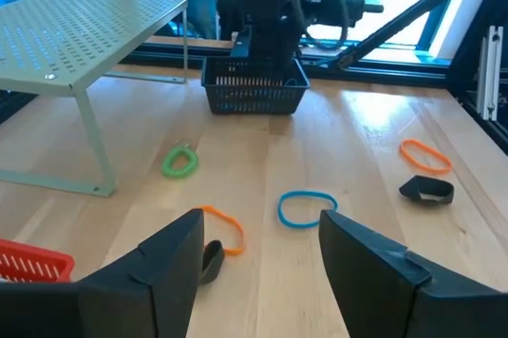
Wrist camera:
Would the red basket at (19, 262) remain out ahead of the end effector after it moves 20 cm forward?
no

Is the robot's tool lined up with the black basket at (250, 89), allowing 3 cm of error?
yes

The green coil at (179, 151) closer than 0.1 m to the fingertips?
no

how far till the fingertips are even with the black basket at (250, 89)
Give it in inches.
13.9 in

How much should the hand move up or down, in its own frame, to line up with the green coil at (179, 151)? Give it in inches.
down 2.2 in

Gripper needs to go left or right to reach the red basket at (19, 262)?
left

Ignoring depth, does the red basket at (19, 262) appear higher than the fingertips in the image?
no

